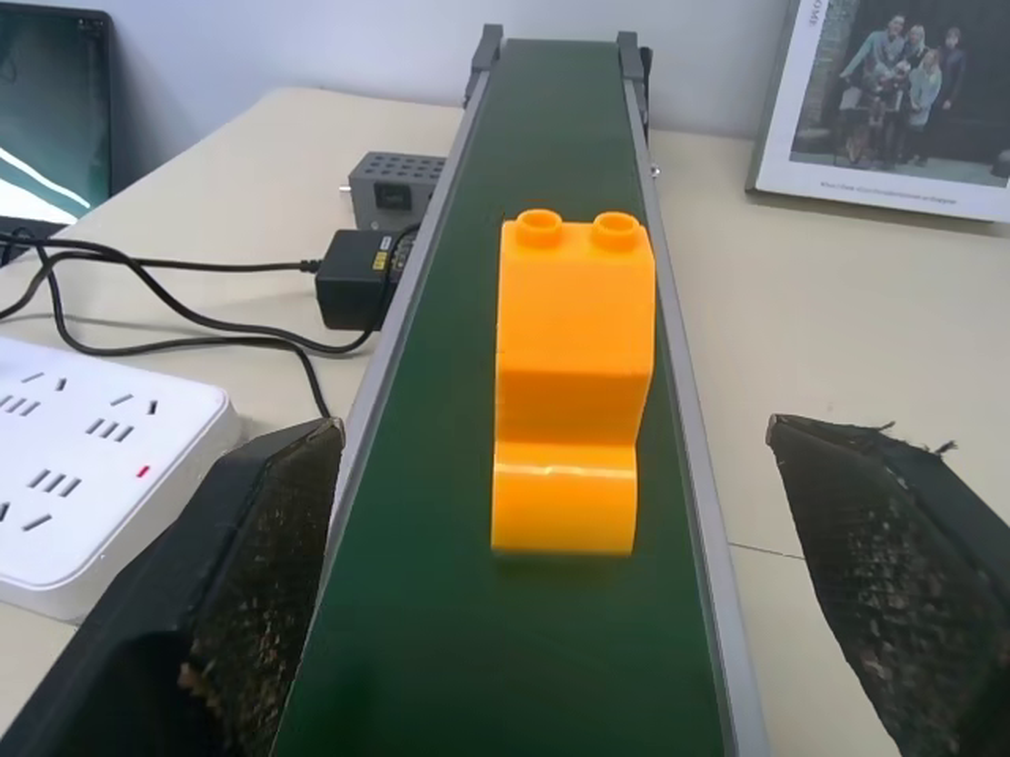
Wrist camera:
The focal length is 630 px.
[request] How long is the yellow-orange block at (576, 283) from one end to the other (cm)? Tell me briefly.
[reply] 6.8 centimetres or so.
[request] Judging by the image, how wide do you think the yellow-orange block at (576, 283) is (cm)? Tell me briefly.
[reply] 2.9 centimetres or so.
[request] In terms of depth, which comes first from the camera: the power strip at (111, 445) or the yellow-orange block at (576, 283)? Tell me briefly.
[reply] the yellow-orange block
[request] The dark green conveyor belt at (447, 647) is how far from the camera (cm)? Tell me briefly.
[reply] The dark green conveyor belt at (447, 647) sits about 12.0 centimetres away.
